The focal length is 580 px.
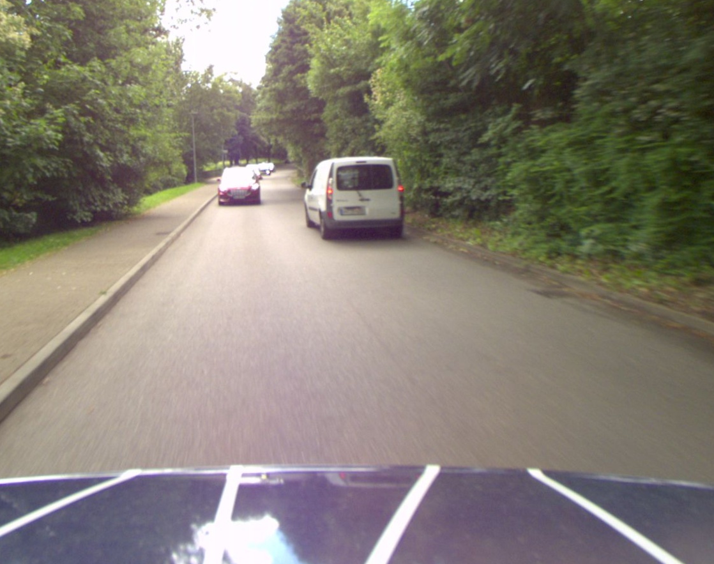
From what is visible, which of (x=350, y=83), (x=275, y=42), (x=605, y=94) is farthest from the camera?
(x=275, y=42)

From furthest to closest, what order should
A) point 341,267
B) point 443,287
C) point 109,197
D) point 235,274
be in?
point 109,197, point 341,267, point 235,274, point 443,287

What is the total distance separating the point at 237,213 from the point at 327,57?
6606 millimetres

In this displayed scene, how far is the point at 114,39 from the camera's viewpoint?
1313 centimetres

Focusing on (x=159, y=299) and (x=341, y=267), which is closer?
(x=159, y=299)

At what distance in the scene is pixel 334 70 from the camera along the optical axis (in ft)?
65.7

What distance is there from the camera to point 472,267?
9.92 meters

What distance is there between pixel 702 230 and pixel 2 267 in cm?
915

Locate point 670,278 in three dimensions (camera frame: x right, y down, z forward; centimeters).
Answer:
(319, -11, 709)

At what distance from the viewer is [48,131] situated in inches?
398

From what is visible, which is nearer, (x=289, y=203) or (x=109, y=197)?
(x=109, y=197)

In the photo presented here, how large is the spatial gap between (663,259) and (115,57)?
13.6 meters

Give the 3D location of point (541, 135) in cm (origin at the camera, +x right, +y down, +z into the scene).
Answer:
(298, -250, 1041)

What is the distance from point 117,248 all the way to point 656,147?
9.34 m

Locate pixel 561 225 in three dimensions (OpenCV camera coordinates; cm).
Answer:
(276, -87, 903)

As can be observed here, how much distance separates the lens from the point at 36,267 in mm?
9116

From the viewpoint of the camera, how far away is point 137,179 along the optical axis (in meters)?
17.5

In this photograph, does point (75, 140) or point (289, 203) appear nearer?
point (75, 140)

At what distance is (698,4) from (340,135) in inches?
557

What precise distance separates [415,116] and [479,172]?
180 centimetres

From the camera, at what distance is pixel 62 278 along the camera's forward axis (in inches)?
321

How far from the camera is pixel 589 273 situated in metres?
8.26

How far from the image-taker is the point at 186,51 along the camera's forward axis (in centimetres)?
4380
